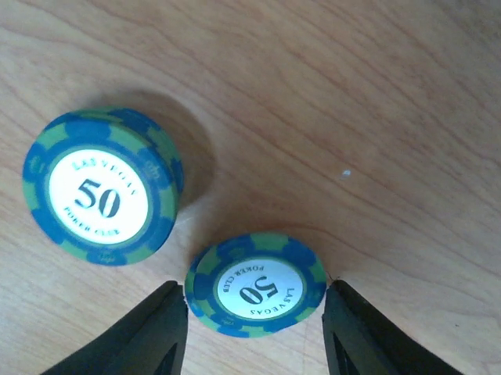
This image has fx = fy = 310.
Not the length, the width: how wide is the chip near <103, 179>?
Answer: 39 millimeters.
